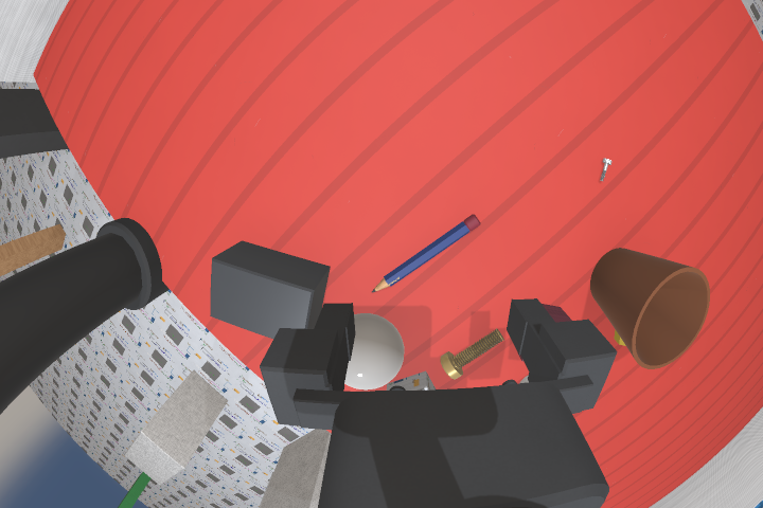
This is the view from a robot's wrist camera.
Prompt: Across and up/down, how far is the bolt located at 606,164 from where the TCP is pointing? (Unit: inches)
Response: Right: 5.5 inches, then up: 2.8 inches.

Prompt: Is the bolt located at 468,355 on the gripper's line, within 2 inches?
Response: No.

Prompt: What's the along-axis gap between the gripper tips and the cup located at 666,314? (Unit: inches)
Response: 1.3 inches.

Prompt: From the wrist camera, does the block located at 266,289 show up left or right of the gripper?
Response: Left.

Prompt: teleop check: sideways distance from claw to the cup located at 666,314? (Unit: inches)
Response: Right: 7.6 inches.

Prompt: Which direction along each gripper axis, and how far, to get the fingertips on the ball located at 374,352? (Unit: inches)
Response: Left: 1.2 inches, then down: 2.0 inches, then forward: 1.5 inches.

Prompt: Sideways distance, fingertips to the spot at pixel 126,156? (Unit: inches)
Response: Left: 10.5 inches.

